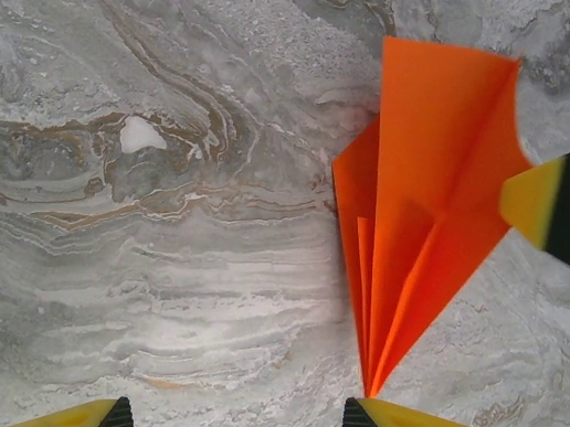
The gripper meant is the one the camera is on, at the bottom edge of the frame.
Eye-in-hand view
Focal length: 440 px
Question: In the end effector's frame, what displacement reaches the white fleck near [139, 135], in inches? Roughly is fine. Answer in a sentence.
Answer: That's 2 inches to the left, 1 inch up and 5 inches forward.

